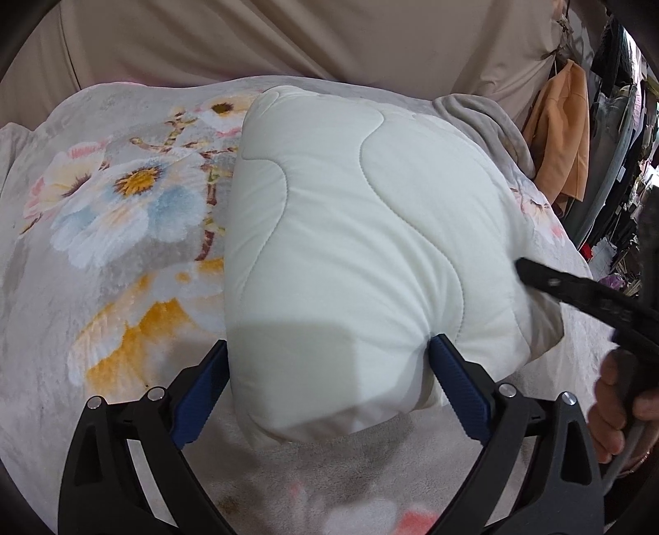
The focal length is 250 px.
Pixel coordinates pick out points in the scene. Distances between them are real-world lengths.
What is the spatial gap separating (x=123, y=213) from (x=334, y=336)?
0.251 metres

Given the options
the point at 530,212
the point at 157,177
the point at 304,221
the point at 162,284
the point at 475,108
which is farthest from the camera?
the point at 475,108

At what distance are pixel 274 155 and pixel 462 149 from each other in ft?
0.438

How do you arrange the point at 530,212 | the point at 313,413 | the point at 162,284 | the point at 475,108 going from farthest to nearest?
1. the point at 475,108
2. the point at 530,212
3. the point at 162,284
4. the point at 313,413

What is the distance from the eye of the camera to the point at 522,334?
0.132 meters

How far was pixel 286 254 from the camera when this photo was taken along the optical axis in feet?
0.329

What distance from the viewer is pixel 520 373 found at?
6.94 inches

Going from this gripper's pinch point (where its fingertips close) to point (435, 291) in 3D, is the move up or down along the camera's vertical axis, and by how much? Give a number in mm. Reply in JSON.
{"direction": "up", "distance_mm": 23}

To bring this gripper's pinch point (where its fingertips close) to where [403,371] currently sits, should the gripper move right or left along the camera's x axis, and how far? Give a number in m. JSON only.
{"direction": "right", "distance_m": 0.031}

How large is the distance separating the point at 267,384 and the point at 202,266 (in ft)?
0.429

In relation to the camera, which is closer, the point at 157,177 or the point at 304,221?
the point at 304,221

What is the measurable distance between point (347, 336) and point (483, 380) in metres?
0.053

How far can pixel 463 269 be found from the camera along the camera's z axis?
0.115 meters

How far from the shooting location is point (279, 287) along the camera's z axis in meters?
0.095

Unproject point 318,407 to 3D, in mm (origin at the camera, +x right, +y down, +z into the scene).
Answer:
(-4, 52, 83)

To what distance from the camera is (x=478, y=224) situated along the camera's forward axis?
12.7cm

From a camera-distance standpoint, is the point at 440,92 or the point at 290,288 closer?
the point at 290,288

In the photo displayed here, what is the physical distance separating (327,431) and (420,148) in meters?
0.153

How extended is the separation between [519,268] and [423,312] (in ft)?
0.327

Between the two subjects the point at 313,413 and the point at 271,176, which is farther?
the point at 271,176

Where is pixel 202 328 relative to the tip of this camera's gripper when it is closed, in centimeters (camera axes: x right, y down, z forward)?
(-8.6, 0.7, 2.3)

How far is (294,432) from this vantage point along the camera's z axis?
0.265 ft

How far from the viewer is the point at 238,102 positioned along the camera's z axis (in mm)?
329

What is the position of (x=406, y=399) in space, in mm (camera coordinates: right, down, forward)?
(34, 59, 97)

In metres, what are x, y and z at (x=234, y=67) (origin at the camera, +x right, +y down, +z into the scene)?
(-0.202, -0.425, 0.383)

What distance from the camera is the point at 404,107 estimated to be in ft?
1.610

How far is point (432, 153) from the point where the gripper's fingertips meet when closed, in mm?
120
